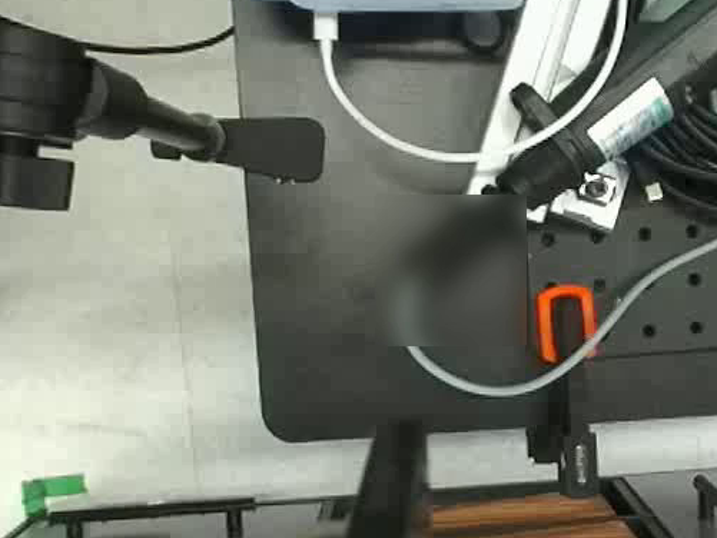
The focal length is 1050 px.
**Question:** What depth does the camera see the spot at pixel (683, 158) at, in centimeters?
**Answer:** Approx. 57 centimeters.

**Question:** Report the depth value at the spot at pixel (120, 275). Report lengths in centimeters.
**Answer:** Approx. 133 centimeters.

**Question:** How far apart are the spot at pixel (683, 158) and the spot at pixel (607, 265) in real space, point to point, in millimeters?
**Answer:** Approx. 74 millimeters.

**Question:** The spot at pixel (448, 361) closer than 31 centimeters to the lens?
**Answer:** No.

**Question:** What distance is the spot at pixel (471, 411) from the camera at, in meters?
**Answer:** Approx. 0.60 meters.

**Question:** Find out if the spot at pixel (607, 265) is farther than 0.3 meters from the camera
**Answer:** Yes.

